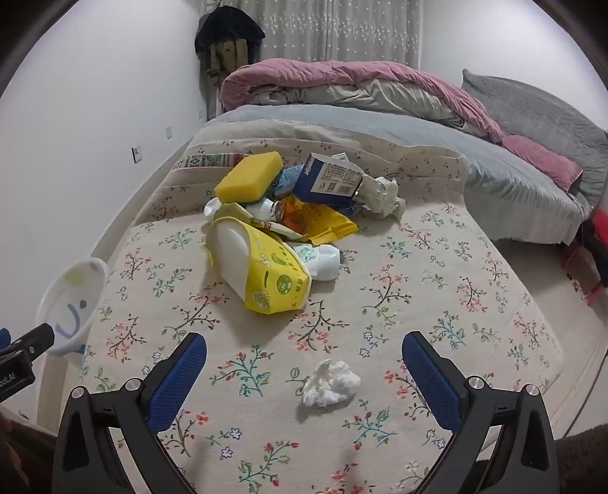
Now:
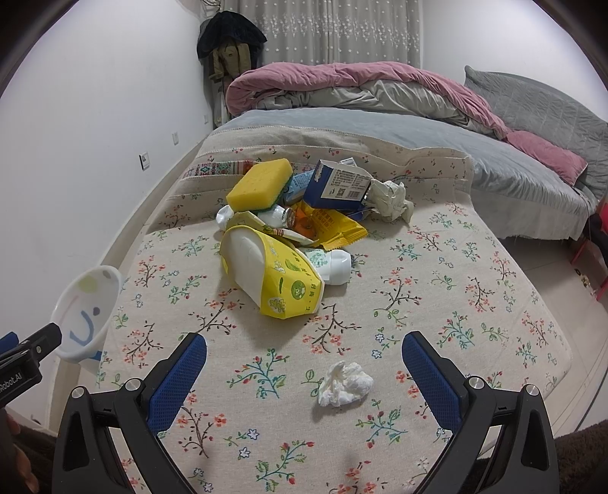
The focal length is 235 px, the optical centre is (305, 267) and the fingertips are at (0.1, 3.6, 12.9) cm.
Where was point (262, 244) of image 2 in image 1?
[248, 237]
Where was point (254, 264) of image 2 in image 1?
[239, 257]
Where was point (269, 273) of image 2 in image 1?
[255, 266]
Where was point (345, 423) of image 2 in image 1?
[331, 424]
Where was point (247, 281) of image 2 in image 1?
[232, 275]
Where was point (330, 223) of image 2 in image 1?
[319, 218]
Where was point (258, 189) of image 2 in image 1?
[247, 181]
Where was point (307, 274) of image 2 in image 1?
[294, 269]
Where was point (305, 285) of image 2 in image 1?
[291, 279]
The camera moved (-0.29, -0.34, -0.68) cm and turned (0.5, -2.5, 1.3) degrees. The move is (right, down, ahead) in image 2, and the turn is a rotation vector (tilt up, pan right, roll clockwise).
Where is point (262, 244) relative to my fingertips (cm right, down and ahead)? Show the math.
Match in image 1: (248, 237)
Lens distortion: small
Without the rotation = (248, 237) rotated by (-0.5, 2.5, -1.3) degrees = (258, 241)
Parallax in x = 258 - 262 = -4 px, too small to triangulate
Depth ~ 19.2 cm
Right of the camera = (x - centre x) * depth / focal length = (262 - 305) * 19.2 / 235 = -3.5 cm
Down from the camera = (y - centre y) * depth / focal length = (244 - 267) * 19.2 / 235 = -1.9 cm
From the fingertips = (right, down, depth) - fingertips = (-3.5, -1.9, 19.2) - (0.1, 3.6, 12.9) = (-3.6, -5.5, 6.3) cm
Would closing now pinch that exact spot? no
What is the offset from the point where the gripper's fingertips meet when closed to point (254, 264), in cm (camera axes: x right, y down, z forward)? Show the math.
Match in image 1: (239, 257)
Lens distortion: small
Without the rotation = (239, 257) rotated by (-0.5, 2.5, -1.3) degrees = (250, 261)
Parallax in x = 250 - 254 = -4 px, too small to triangulate
Depth ~ 20.0 cm
Right of the camera = (x - centre x) * depth / focal length = (254 - 305) * 20.0 / 235 = -4.3 cm
Down from the camera = (y - centre y) * depth / focal length = (264 - 267) * 20.0 / 235 = -0.3 cm
From the fingertips = (right, down, depth) - fingertips = (-4.3, -0.3, 20.0) - (0.1, 3.6, 12.9) = (-4.4, -3.9, 7.1) cm
Would closing now pinch that exact spot? no
